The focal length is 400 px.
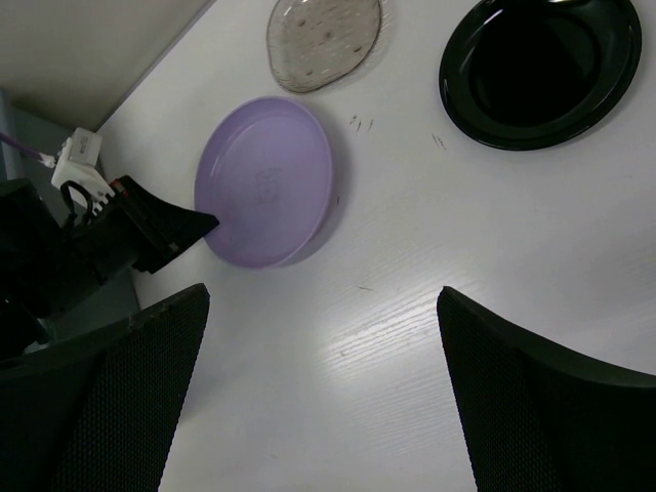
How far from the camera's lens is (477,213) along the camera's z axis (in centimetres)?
35.8

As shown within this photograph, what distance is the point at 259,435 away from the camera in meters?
0.453

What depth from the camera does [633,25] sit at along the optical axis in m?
0.298

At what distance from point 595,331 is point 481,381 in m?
0.263

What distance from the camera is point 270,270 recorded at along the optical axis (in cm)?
46.6

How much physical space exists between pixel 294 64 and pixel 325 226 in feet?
0.659

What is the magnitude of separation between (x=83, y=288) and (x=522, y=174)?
40.0cm

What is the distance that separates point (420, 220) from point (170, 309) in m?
0.298

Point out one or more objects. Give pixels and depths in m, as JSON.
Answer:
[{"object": "black dish", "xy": [540, 67], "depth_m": 0.333}, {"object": "lavender plate", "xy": [269, 179], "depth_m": 0.476}, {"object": "translucent dish", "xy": [323, 40], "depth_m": 0.456}]

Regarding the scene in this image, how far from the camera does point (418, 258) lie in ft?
1.251

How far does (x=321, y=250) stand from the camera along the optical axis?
0.434 meters

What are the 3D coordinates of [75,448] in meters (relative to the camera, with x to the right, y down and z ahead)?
(-0.049, 0.039, 0.075)

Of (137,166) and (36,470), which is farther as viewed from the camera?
(137,166)

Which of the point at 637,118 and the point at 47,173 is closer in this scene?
the point at 637,118

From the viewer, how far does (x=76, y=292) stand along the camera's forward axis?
355 mm

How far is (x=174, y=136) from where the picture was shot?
570 mm

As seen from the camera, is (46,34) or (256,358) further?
(46,34)

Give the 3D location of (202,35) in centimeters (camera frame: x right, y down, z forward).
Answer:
(-18.9, -29.1, 55.9)
